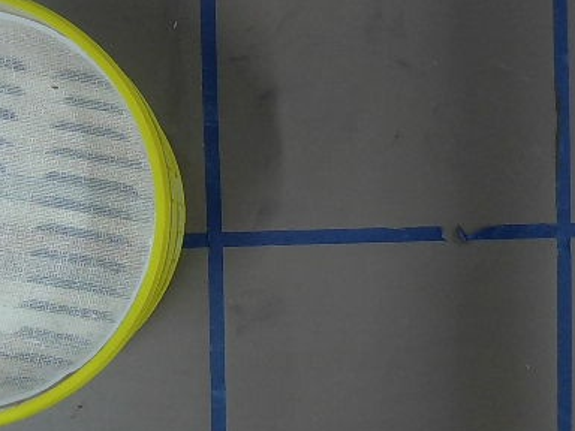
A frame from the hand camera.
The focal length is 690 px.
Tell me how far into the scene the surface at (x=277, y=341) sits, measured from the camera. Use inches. 18.5 in.
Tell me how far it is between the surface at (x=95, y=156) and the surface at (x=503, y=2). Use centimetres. 29.3 cm.
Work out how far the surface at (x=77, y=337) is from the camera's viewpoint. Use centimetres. 36.0 cm.
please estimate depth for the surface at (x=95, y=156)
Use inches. 14.2 in.
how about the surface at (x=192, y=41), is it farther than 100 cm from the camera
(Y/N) N.
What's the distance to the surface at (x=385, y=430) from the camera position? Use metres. 0.479 m.
